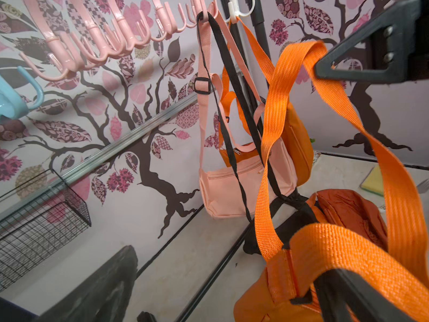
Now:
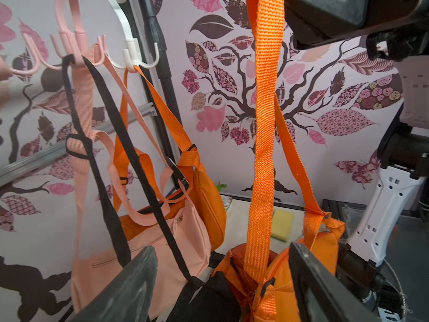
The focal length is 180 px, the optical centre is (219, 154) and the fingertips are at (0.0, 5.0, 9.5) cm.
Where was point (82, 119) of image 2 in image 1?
[204, 64]
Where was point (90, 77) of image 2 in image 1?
[210, 30]
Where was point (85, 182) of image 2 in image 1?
[206, 111]
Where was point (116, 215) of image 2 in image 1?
[228, 136]
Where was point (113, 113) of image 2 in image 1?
[225, 54]
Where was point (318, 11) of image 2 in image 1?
out of view
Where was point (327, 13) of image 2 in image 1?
out of view
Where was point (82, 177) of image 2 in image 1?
[204, 108]
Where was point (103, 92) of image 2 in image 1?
[219, 39]
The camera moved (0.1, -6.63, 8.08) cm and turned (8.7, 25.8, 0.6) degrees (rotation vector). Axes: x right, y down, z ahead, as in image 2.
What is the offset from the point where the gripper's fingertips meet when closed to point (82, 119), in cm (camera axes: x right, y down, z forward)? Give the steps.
Match in image 1: (204, 64)
Lens distortion: small
With the camera's turn undone = (204, 64) rotated by (-8.7, -25.8, -0.6) degrees = (116, 86)
Shift in x = 116 − 82 = 34 px
Pixels from centre = 116 − 219 = -103 px
Depth = (focal length × move right − pixels from centre × move ahead) / shift = (180 × 0.1 − (-103) × 8.08) / 34 = (18 − (-832.24)) / 34 = 850.24 / 34 = 25.0 cm
Right of the camera ≈ -19.1 cm
Down from the camera ≈ -4.5 cm
Offset = (right, down, depth) − fingertips = (-19.1, -4.5, 25.0) − (0.0, 5.0, 9.5) = (-19.1, -9.5, 15.5) cm
Between the fingers? no
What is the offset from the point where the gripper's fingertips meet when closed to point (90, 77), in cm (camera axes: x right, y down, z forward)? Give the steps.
Match in image 1: (210, 30)
Lens distortion: small
With the camera's turn undone = (210, 30) rotated by (-8.7, -25.8, -0.6) degrees = (124, 55)
Shift in x = 124 − 90 = 34 px
Pixels from centre = 124 − 219 = -95 px
Depth = (focal length × move right − pixels from centre × move ahead) / shift = (180 × 0.1 − (-95) × 8.08) / 34 = (18 − (-767.6)) / 34 = 785.6 / 34 = 23.1 cm
Right of the camera ≈ -16.6 cm
Down from the camera ≈ -9.2 cm
Offset = (right, down, depth) − fingertips = (-16.6, -9.2, 23.1) − (0.0, 5.0, 9.5) = (-16.6, -14.2, 13.6) cm
Between the fingers? no
